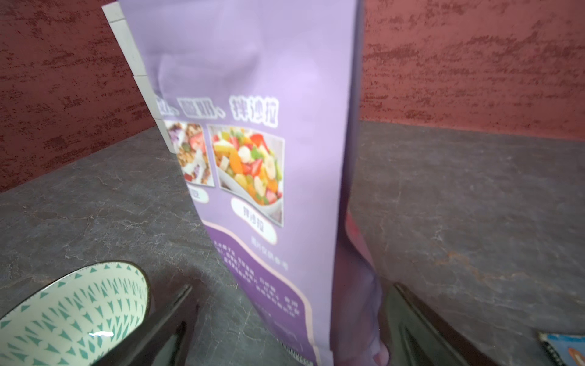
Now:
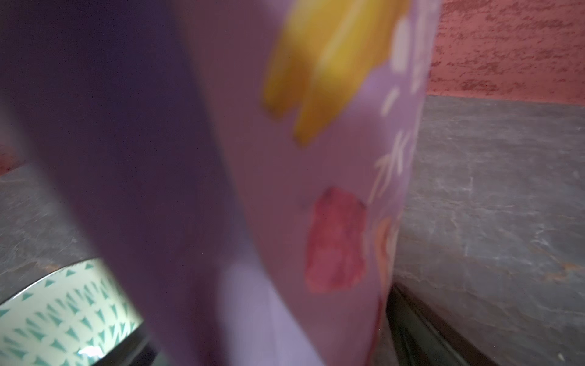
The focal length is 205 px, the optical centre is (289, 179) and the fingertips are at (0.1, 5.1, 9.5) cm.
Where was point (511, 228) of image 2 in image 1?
[420, 229]
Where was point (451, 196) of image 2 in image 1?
[383, 207]
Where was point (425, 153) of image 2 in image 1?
[369, 172]
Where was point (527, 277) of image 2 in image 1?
[423, 263]
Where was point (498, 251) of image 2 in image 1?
[407, 246]
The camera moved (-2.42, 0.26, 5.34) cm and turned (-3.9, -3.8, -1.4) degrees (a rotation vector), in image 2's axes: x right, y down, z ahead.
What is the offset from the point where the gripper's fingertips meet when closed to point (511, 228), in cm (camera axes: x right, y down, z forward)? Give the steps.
Match in image 1: (420, 229)
Lens distortion: small
Corrected for the turn = (420, 229) rotated by (3.9, 3.8, 1.4) degrees = (437, 220)
Disparity in x = 437 − 511 = -74 px
Pixels from centre = 437 − 289 = 148 px
Depth = (focal length × move right − pixels from centre × move ahead) / disparity = (205 × (-2.42) − 148 × 5.34) / (-74) = (-496.1 − 790.32) / (-74) = -1286.42 / (-74) = 17.4 cm
Right of the camera ≈ 18.9 cm
Down from the camera ≈ 3.9 cm
Offset = (right, down, depth) − fingertips = (18.9, 3.9, 17.4) − (0.1, 5.1, 9.5) = (18.8, -1.2, 7.9) cm
Between the fingers? no
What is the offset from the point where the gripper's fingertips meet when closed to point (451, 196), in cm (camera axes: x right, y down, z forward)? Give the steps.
Match in image 1: (383, 207)
Lens distortion: small
Corrected for the turn = (383, 207) rotated by (3.9, 3.8, 1.4) degrees = (399, 196)
Disparity in x = 399 − 451 = -52 px
Pixels from centre = 399 − 289 = 110 px
Depth = (focal length × move right − pixels from centre × move ahead) / disparity = (205 × (-2.42) − 110 × 5.34) / (-52) = (-496.1 − 587.4) / (-52) = -1083.5 / (-52) = 20.8 cm
Right of the camera = (x − centre x) × depth / focal length = (451 − 289) × 20.8 / 205 = 16.4 cm
Down from the camera = (y − centre y) × depth / focal length = (196 − 179) × 20.8 / 205 = 1.7 cm
Offset = (right, down, depth) − fingertips = (16.4, 1.7, 20.8) − (0.1, 5.1, 9.5) = (16.3, -3.4, 11.3) cm
Between the fingers? no
